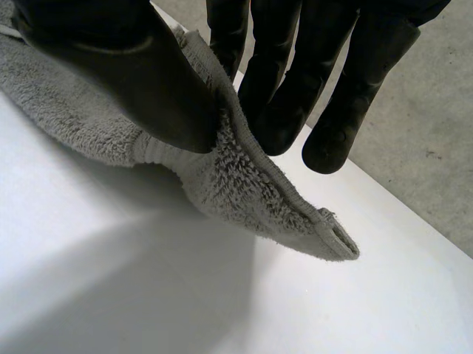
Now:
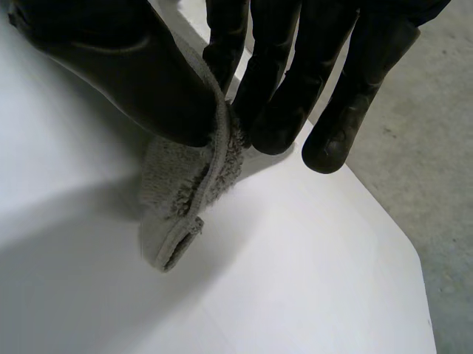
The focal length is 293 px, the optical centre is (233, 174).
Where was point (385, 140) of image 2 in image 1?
[429, 163]
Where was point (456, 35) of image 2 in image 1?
out of view
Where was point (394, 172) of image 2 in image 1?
[446, 194]
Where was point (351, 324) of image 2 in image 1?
out of view
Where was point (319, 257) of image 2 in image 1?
[407, 319]
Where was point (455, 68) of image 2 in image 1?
out of view
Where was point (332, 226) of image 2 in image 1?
[405, 273]
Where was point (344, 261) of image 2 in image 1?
[432, 316]
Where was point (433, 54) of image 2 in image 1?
[465, 70]
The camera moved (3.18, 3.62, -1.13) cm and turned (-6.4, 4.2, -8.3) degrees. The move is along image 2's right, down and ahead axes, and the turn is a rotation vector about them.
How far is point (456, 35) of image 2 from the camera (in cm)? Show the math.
In image 1: out of view, so can't triangulate
Depth by eye ≈ 50.5 cm
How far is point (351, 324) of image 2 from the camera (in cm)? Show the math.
In image 1: out of view, so can't triangulate
Depth by eye ≈ 26.9 cm
